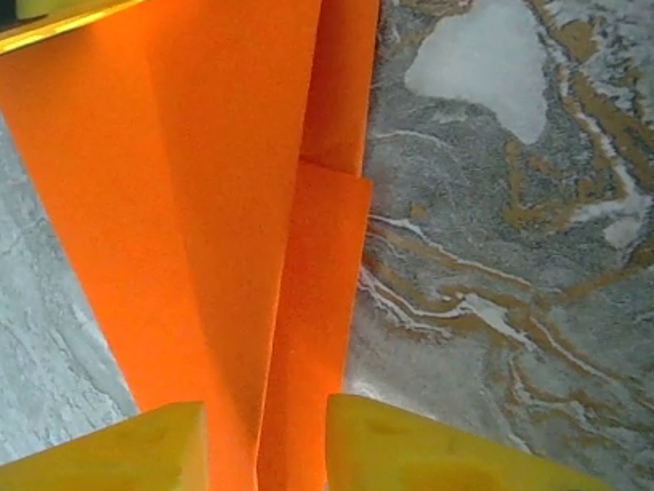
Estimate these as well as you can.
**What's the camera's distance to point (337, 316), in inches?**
4.3 in.

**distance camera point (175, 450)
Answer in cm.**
Point (175, 450) sits about 7.5 cm away.

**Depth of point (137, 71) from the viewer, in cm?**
11.7 cm from the camera.

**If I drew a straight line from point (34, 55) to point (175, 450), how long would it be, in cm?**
Around 9.9 cm, point to point.

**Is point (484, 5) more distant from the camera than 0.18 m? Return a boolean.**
False

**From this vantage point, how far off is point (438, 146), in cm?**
About 9.6 cm.

